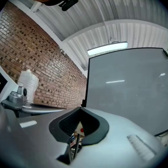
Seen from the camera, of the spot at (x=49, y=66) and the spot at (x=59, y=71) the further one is the spot at (x=59, y=71).
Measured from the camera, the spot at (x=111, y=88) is 0.40 m away.
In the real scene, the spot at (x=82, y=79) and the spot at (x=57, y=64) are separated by 1.31 m, point to point.
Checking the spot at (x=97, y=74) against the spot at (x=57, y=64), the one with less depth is the spot at (x=97, y=74).
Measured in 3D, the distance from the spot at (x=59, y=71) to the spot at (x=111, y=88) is 1.18 m.
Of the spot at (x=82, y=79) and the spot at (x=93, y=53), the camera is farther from the spot at (x=82, y=79).
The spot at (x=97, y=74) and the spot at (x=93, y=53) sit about 1.16 m from each other.
